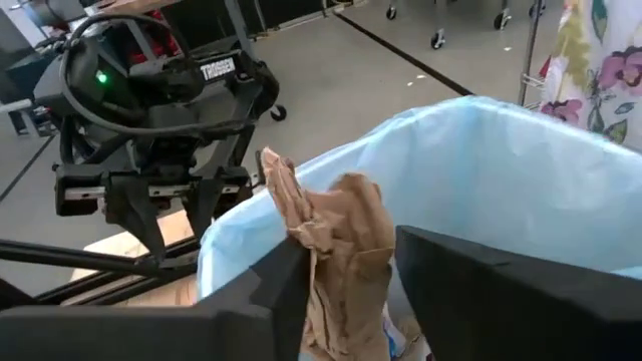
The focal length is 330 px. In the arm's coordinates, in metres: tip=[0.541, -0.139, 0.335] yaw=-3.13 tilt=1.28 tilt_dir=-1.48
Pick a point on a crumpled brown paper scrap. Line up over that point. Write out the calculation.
Crumpled brown paper scrap: at (341, 242)
Where the gripper would land: (353, 237)
Offset right in the picture ≈ -0.003 m
Offset up in the picture ≈ -0.009 m
Picture right, in the arm's axes = (cos(yaw), sin(yaw)) = (cos(-3.13), sin(-3.13)) = (-1.000, -0.012)
Picture up, in the arm's axes = (-sin(yaw), cos(yaw)) = (0.012, -1.000)
Move = offset right × picture right + offset up × picture up = -0.003 × (-1.000, -0.012) + (-0.009) × (0.012, -1.000) = (0.003, 0.009) m
New position = tip + move = (0.541, -0.139) + (0.003, 0.009) = (0.544, -0.130) m
Distance to move = √(0.003² + 0.009²) = 0.009 m
Lined up before the move (within 0.02 m)? 0.009 < 0.02, so yes
